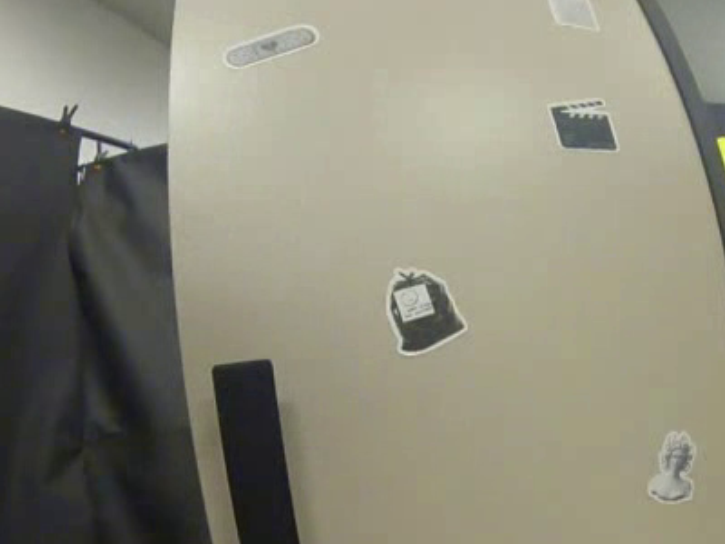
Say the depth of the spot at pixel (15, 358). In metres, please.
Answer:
0.930m.
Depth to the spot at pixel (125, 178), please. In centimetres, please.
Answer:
125.2cm.
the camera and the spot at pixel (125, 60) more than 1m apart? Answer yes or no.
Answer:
Yes.
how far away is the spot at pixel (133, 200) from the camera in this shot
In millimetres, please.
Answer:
1221mm.
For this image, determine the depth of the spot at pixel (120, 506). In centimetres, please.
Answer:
91.4cm.
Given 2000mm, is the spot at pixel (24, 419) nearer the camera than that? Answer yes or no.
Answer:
Yes.
